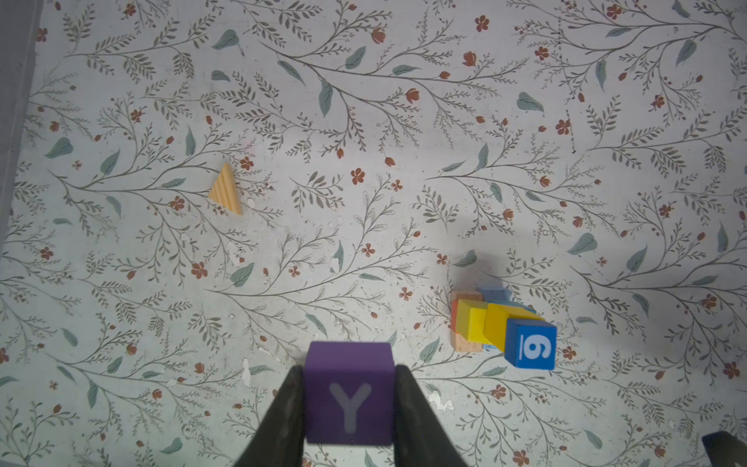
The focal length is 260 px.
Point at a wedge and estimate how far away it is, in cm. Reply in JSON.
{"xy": [227, 190], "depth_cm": 28.7}
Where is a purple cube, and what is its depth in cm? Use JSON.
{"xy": [349, 394], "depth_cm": 8.6}
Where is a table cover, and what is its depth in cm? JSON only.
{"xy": [404, 162], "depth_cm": 29.8}
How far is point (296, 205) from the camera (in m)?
0.30
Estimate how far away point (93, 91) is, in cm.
30.4
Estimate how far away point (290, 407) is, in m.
0.07
